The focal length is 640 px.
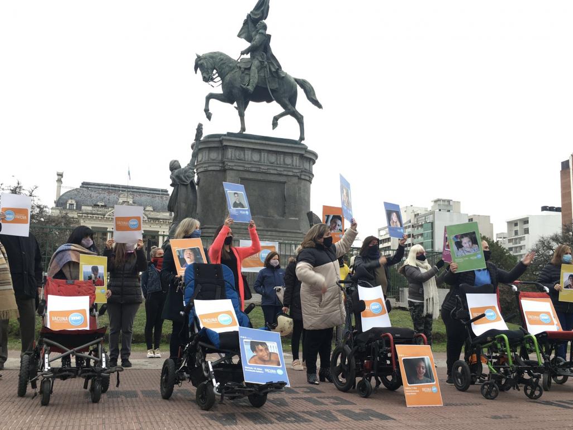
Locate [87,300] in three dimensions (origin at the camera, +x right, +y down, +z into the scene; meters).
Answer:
(-2.17, 0.93, 6.93)

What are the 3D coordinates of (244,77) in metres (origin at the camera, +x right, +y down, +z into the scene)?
(-1.32, -4.26, 19.66)

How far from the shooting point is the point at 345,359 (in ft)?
24.9

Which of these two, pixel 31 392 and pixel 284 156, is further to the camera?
pixel 284 156

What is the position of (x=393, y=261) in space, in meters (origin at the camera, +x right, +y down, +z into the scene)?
(1.65, 0.72, 9.80)

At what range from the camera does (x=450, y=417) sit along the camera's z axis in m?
6.08

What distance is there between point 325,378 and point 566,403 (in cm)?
284

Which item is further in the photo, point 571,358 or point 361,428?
point 571,358

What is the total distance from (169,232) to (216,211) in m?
2.30

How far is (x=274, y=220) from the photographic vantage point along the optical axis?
19123 millimetres

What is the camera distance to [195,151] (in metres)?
19.0

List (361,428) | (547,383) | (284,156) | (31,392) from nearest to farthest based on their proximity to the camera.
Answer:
(361,428) → (31,392) → (547,383) → (284,156)

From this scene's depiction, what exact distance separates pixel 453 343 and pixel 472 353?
521 mm

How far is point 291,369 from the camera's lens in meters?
9.43

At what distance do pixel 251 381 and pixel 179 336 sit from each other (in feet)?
4.93

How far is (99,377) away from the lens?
20.1 feet

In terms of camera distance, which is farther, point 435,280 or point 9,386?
point 435,280

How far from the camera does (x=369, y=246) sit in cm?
884

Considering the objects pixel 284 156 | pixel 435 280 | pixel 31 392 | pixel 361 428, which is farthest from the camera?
pixel 284 156

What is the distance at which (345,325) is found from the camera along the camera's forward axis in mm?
8452

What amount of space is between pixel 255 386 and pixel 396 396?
2.07 m

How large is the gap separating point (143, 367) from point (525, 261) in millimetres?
5453

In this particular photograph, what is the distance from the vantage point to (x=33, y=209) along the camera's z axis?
46.9 meters
